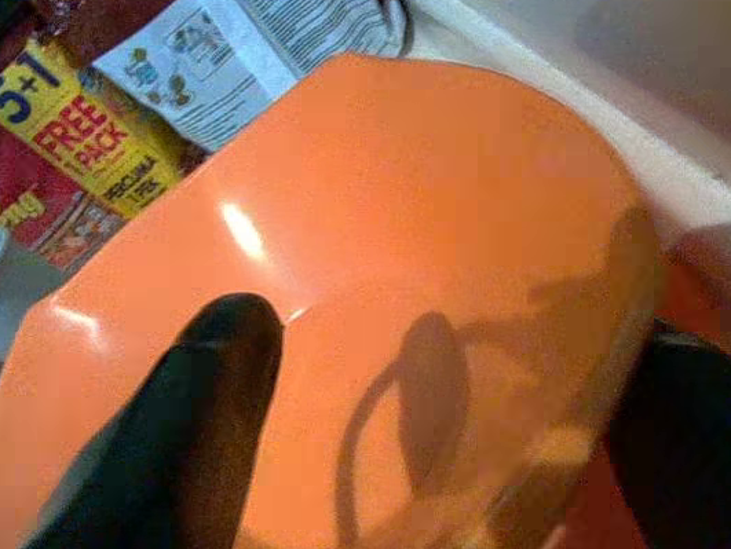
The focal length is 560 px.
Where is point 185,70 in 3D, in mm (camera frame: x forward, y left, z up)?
(282, 89, 101)

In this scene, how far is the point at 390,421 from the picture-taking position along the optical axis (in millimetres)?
152

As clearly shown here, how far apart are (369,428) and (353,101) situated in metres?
0.10

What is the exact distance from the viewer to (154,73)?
0.28m

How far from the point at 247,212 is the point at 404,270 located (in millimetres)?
64

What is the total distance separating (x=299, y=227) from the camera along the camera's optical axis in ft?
0.63

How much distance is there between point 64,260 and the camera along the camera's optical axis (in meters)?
0.36

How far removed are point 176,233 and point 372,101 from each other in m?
0.09

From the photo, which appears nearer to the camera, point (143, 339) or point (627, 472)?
point (627, 472)

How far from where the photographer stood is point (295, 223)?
192 millimetres

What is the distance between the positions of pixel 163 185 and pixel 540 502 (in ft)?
1.04

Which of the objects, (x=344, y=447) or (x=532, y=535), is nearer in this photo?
(x=532, y=535)

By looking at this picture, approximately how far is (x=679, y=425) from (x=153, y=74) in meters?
0.29

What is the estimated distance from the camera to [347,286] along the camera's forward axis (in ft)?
0.61

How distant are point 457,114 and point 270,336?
7.3 cm

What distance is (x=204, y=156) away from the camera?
1.100 ft

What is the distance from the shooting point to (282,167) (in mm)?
191

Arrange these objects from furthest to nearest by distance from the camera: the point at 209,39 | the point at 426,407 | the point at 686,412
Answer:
the point at 209,39, the point at 426,407, the point at 686,412

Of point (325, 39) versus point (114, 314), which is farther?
point (325, 39)

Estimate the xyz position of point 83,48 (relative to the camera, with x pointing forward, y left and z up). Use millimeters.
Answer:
(286, 141, 113)

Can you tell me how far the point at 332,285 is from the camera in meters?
0.19

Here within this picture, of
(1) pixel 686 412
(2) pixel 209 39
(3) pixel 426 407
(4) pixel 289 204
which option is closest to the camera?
(1) pixel 686 412

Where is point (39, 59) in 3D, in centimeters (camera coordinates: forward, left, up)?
(29.2, 16.6, 10.9)
